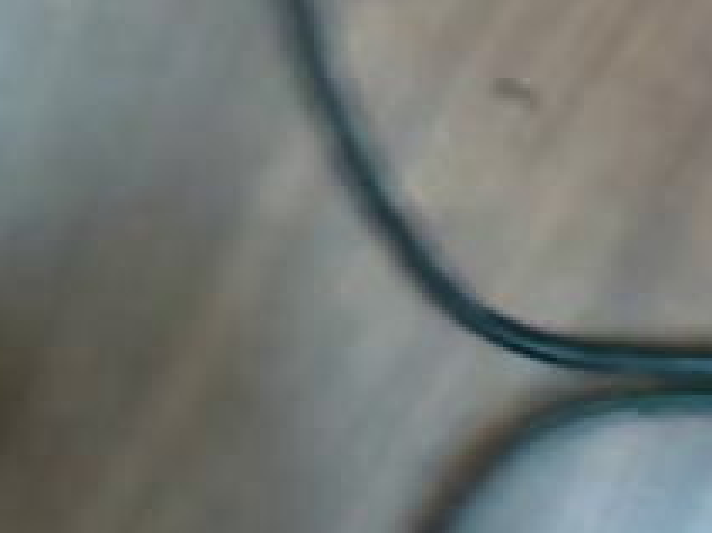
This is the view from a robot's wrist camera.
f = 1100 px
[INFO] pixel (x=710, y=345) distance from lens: 19.1 cm
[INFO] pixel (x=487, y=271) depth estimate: 18.1 cm
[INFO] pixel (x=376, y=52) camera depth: 17.5 cm
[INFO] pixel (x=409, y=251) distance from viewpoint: 17.8 cm
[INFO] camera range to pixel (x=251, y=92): 17.0 cm
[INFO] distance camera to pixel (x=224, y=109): 17.0 cm
